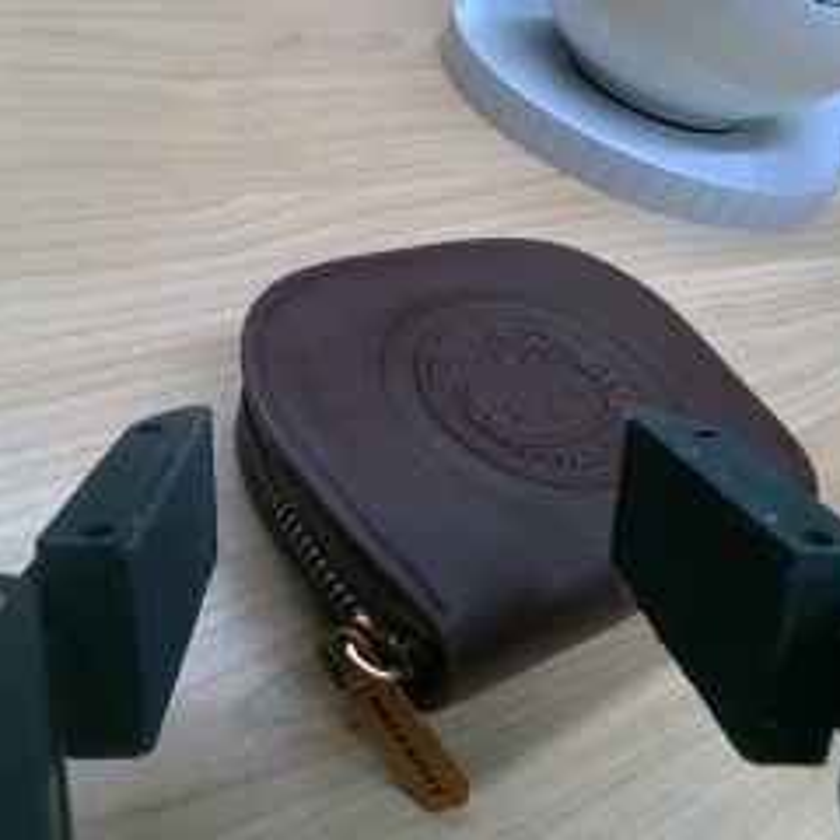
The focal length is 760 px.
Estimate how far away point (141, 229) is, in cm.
19.3
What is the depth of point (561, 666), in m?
0.142
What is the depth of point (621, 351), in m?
0.159
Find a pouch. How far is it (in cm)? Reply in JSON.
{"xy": [495, 467], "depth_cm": 13.0}
